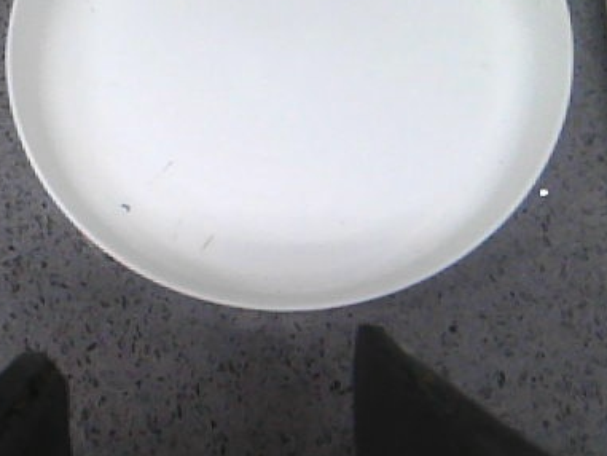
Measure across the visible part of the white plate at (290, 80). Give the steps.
Physical size ~ 17.8 cm
Edge pixels: (10, 90), (567, 90)
Apparent size = 567 - 10 = 557 px
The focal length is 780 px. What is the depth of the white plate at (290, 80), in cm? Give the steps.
Distance = focal length * physical size / apparent size = 780 * 17.8 / 557 = 24.9 cm
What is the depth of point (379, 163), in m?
0.257
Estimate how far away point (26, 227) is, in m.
0.263
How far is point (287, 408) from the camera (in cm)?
23.8
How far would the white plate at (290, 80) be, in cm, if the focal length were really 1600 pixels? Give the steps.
Distance = focal length * physical size / apparent size = 1600 * 17.8 / 557 = 51.1 cm
